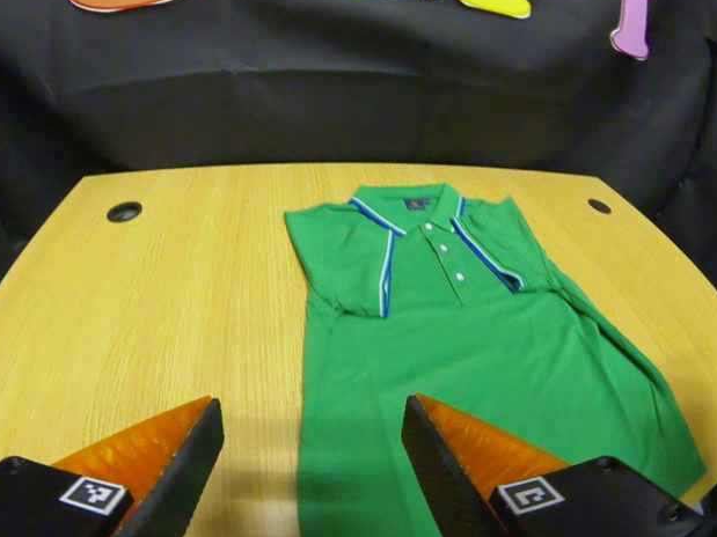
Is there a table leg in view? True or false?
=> False
